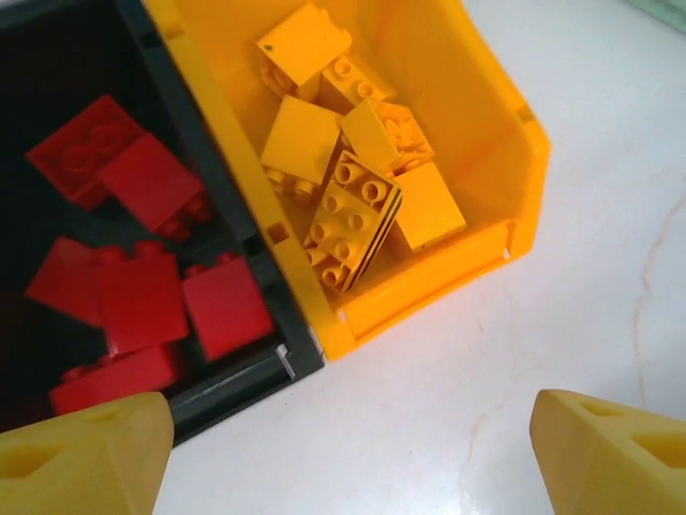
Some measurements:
What distance separates the yellow bin seen at column 504, row 140 from the camera?
(1) 27.8 centimeters (2) 12.2 centimeters (3) 18.5 centimeters (4) 42.0 centimeters
3

depth check: the adjoining black bin seen at column 230, row 381 vs the spot at pixel column 307, row 77, which is farther
(1) the adjoining black bin seen at column 230, row 381 (2) the spot at pixel column 307, row 77
2

Let me check the distance from the yellow bin seen at column 504, row 140 to the spot at pixel column 116, row 57.
(1) 9.7 centimeters (2) 17.8 centimeters (3) 59.6 centimeters (4) 32.6 centimeters
2

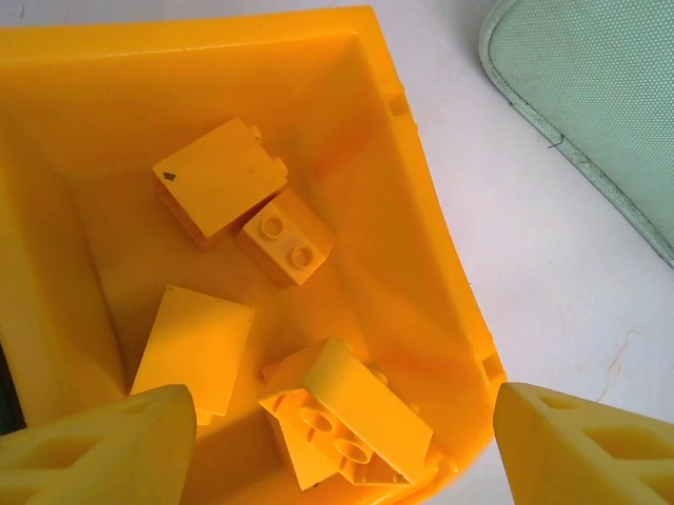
What distance separates the yellow bin seen at column 448, row 253 from the camera?
(1) 13.0 centimeters (2) 6.0 centimeters (3) 1.3 centimeters (4) 2.7 centimeters
1

depth check: the spot at pixel column 143, row 469 vs the spot at pixel column 270, row 134, which is farther
(1) the spot at pixel column 270, row 134 (2) the spot at pixel column 143, row 469
1

Let me check the distance from the spot at pixel column 298, row 29 to the yellow bin seen at column 448, row 253.
(1) 37.7 centimeters (2) 17.4 centimeters (3) 3.7 centimeters (4) 8.1 centimeters
4

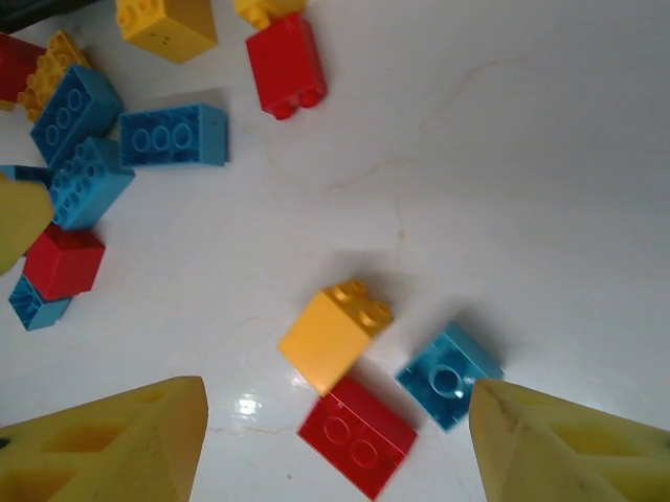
What distance separates the red brick seen at column 356, row 435 from the camera?
(1) 35.0 centimeters (2) 19.0 centimeters
2

depth check: the small blue brick seen at column 449, row 374 vs the spot at pixel column 154, row 20, which is farther
(1) the spot at pixel column 154, row 20 (2) the small blue brick seen at column 449, row 374
1

Let me check the distance from the red brick seen at column 356, row 435 to the small blue brick seen at column 449, row 374.
(1) 5.4 centimeters (2) 7.6 centimeters (3) 14.9 centimeters (4) 10.6 centimeters
1

